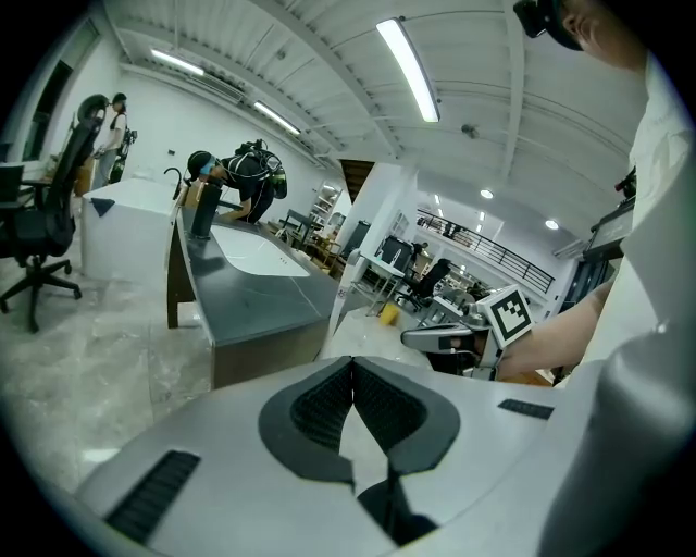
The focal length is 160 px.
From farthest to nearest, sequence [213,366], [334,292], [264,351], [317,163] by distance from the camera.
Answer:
[317,163]
[334,292]
[264,351]
[213,366]

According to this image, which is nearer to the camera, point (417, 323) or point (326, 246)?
point (417, 323)

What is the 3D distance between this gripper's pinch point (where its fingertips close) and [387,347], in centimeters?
194.0

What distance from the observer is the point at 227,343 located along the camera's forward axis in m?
0.180

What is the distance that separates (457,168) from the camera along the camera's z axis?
2111 mm

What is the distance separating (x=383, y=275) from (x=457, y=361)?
226.2 cm

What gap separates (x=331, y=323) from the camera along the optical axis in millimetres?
383

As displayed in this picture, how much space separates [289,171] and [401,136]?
10.675ft

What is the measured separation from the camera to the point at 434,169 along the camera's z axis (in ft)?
7.586

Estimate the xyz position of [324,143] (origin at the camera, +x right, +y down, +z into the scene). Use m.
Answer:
(-0.607, -3.319, 3.410)

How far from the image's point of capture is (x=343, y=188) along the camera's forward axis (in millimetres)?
4969

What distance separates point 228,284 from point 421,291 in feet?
9.654

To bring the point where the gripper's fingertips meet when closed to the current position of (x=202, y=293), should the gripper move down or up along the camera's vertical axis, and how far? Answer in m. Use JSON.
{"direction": "up", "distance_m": 0.026}

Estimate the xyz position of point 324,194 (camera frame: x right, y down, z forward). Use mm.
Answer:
(-808, -2725, 5076)

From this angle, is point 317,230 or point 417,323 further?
point 317,230

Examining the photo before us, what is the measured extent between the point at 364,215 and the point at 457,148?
2.037 metres

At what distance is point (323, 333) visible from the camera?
572 mm

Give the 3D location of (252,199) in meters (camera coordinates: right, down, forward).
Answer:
(-0.831, -0.667, 1.231)

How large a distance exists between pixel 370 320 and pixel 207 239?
2143 mm

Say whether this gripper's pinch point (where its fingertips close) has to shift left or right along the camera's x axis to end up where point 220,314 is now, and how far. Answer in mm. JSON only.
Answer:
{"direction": "left", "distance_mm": 199}

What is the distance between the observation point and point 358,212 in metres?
3.269

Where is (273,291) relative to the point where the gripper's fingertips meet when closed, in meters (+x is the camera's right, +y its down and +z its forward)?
(-0.178, -0.021, 0.241)

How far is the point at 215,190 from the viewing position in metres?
0.350

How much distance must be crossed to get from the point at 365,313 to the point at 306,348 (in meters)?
1.958

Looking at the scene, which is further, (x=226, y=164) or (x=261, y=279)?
(x=226, y=164)

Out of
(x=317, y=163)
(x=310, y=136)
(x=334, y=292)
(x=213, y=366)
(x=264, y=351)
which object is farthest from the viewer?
(x=317, y=163)

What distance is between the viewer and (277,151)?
11.698 feet
